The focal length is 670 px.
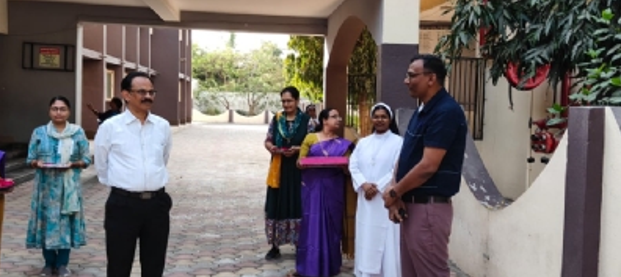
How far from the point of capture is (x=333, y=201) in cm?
570

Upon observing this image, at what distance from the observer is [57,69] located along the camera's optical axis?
1291 centimetres

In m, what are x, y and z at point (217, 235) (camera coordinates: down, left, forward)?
(1.08, 1.04, 7.46)

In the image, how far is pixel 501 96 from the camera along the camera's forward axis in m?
10.7

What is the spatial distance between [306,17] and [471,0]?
717 centimetres

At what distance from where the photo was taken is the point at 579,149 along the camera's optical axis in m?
3.58

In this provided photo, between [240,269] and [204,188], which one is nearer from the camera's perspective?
[240,269]

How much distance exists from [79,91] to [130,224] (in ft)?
33.4

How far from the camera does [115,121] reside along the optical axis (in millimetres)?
3947

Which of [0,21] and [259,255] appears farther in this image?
[0,21]

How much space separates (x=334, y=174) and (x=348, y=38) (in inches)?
263

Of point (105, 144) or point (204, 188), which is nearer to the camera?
point (105, 144)

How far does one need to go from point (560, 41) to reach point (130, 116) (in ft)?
12.6

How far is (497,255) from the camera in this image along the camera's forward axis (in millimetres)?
4967

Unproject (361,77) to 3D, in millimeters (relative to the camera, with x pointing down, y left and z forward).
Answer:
(-1192, -996, 12997)

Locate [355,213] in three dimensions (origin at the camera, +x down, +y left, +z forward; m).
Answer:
(0.68, -0.40, 6.00)

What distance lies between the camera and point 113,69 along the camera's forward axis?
78.8 ft

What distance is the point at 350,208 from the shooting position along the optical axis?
5982 millimetres

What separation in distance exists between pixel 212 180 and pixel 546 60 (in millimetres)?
7638

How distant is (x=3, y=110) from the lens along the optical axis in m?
12.8

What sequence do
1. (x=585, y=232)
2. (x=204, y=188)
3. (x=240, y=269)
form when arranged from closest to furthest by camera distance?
(x=585, y=232)
(x=240, y=269)
(x=204, y=188)

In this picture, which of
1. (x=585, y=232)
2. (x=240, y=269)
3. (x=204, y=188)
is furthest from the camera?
(x=204, y=188)

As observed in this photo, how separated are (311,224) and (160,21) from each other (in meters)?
8.52
